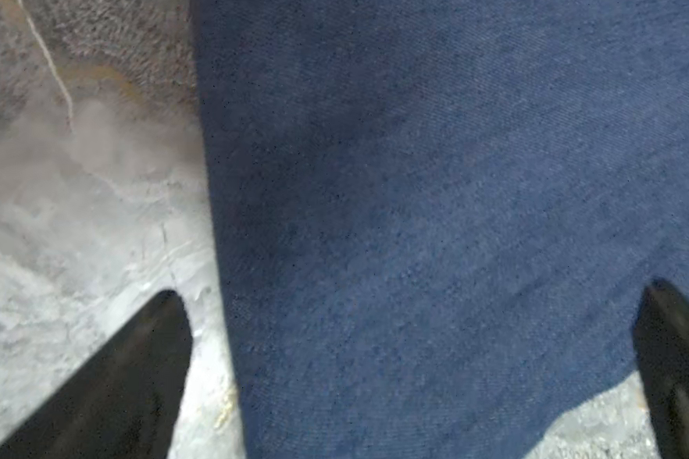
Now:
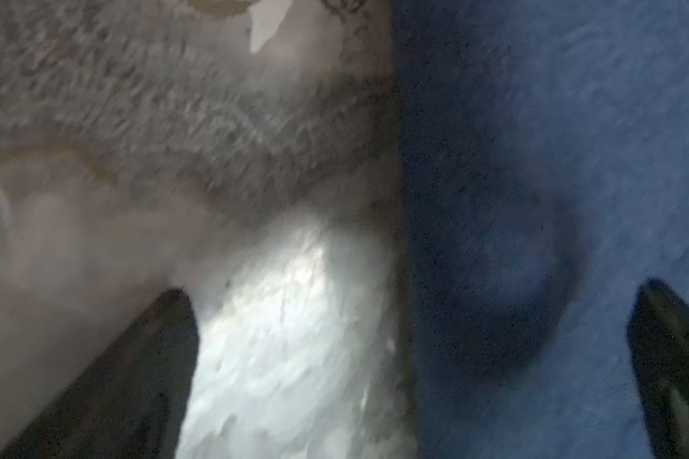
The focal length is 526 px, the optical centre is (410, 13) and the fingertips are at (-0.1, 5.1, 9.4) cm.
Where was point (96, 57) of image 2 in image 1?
[133, 16]
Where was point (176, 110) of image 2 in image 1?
[181, 57]
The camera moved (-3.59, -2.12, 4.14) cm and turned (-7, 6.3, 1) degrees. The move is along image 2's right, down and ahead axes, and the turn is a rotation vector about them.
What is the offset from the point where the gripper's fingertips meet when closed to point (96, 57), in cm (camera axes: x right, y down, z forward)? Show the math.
Match in image 1: (133, 16)
Lens distortion: small
With the camera's turn undone = (133, 16) rotated by (7, -6.3, -1) degrees = (52, -45)
Shift in y = -45 - 57 = -102 px
Pixels from centre = -45 - 13 = -58 px
Depth = (focal length * move down - pixels from centre * move ahead) / shift = (526 * (-2.12) - (-58) * 4.14) / (-102) = (-1115.12 - (-240.12)) / (-102) = -875 / (-102) = 8.6 cm
Right of the camera = (x - centre x) * depth / focal length = (96 - 410) * 8.6 / 526 = -5.1 cm
Down from the camera = (y - centre y) * depth / focal length = (57 - 13) * 8.6 / 526 = 0.7 cm
From the fingertips = (right, down, depth) - fingertips = (-5.1, 0.7, 8.6) - (-0.1, 5.1, 9.4) = (-5.0, -4.4, -0.8) cm
Between the fingers? no
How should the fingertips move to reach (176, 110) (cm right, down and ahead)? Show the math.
Match in image 1: (181, 57)
Lens distortion: small
With the camera's turn undone = (181, 57) rotated by (7, -6.3, -1) degrees = (110, -2)
Shift in y = -2 - 110 = -112 px
Pixels from centre = -2 - 13 = -15 px
Depth = (focal length * move down - pixels from centre * move ahead) / shift = (526 * (-2.12) - (-15) * 4.14) / (-112) = (-1115.12 - (-62.1)) / (-112) = -1053.02 / (-112) = 9.4 cm
Right of the camera = (x - centre x) * depth / focal length = (176 - 410) * 9.4 / 526 = -4.2 cm
Down from the camera = (y - centre y) * depth / focal length = (110 - 13) * 9.4 / 526 = 1.7 cm
From the fingertips = (right, down, depth) - fingertips = (-4.2, 1.7, 9.4) - (-0.1, 5.1, 9.4) = (-4.1, -3.4, 0.0) cm
Between the fingers? no
